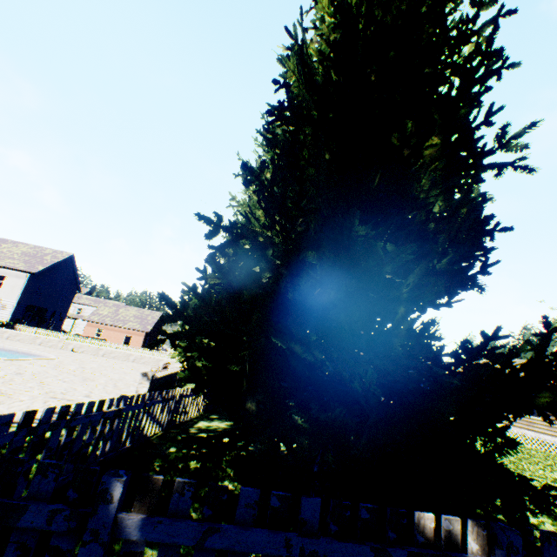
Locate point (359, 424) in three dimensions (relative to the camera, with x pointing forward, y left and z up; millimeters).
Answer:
(4109, -1188, -2151)

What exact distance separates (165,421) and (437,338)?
764cm

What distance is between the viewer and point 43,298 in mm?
35031

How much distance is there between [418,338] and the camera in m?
2.46

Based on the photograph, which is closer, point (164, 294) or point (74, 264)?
point (164, 294)

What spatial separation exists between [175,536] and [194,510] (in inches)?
121

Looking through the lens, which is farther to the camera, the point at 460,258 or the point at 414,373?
the point at 414,373

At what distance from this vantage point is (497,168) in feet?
10.8

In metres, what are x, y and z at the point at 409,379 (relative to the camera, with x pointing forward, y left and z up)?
(4.34, -2.04, -1.57)

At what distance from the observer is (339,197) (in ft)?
15.1

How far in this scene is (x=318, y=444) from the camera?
2566 millimetres

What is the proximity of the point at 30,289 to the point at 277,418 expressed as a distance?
41.6 metres

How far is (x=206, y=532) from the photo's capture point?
5.47 feet

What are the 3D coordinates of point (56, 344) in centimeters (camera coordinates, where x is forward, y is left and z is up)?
(2325, 1856, -549)

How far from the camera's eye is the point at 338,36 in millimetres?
4879

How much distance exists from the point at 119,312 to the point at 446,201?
200 ft

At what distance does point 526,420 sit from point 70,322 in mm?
72214

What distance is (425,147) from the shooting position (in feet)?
11.4

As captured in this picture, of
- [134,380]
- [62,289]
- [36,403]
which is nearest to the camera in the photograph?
[36,403]

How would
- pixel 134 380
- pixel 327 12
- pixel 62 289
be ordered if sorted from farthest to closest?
1. pixel 62 289
2. pixel 134 380
3. pixel 327 12

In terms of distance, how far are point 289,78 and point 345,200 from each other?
2071 millimetres

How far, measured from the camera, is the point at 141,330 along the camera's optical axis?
2002 inches

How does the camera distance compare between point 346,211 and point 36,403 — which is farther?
point 36,403
